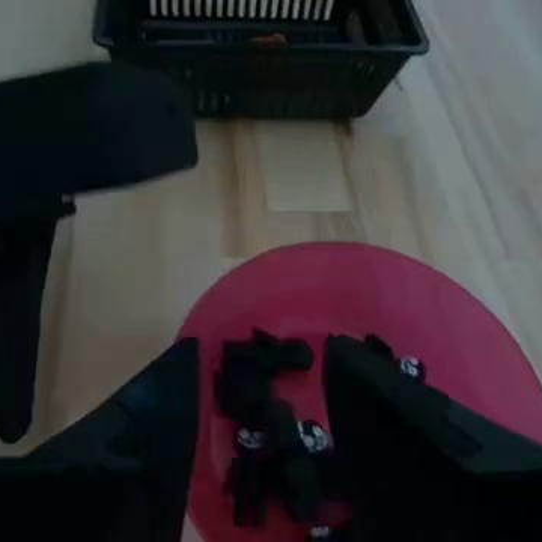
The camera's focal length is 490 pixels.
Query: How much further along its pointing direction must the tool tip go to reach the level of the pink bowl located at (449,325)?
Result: 62 mm
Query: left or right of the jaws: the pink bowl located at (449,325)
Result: right
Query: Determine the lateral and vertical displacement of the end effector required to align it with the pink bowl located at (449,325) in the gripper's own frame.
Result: 74 mm right, 24 mm down
